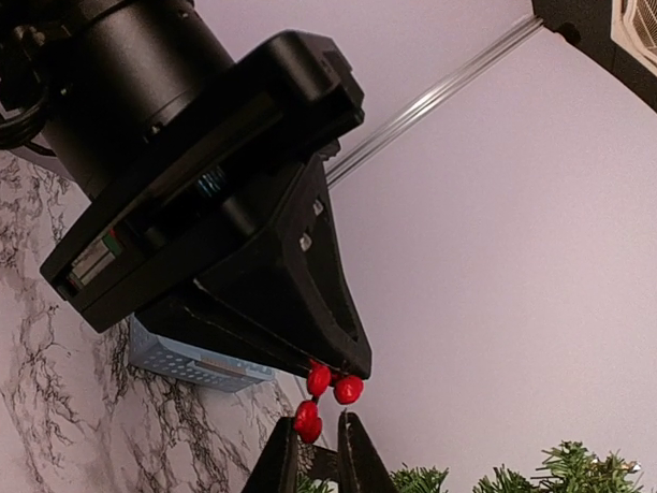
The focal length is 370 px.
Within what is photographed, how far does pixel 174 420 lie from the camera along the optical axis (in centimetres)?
41.6

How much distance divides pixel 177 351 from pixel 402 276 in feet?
1.510

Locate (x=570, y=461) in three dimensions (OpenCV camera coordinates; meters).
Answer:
(0.144, 0.126, 0.161)

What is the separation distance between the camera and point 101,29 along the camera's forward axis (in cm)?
6.2

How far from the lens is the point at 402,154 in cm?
80.2

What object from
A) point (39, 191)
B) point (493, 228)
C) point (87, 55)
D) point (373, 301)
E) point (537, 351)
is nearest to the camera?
point (87, 55)

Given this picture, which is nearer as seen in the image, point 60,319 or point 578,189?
point 60,319

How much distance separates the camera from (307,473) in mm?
539

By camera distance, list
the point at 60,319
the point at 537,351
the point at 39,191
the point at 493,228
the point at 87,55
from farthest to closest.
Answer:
1. the point at 493,228
2. the point at 537,351
3. the point at 39,191
4. the point at 60,319
5. the point at 87,55

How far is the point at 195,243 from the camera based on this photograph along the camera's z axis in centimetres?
7.1

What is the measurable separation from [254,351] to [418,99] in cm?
81.7

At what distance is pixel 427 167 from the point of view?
0.763m

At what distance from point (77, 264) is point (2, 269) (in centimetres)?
39.3

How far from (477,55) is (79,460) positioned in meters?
1.017

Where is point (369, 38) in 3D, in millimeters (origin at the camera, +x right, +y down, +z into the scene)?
(80, -388, 614)

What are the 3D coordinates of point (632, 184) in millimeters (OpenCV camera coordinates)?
(582, -116, 535)

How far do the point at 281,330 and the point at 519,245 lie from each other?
64.9 centimetres

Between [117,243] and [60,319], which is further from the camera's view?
[60,319]

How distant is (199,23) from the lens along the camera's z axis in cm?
8.2

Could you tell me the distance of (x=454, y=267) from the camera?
677mm

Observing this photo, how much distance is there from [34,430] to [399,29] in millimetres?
822

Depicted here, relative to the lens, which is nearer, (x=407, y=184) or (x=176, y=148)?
(x=176, y=148)

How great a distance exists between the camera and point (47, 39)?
0.192ft
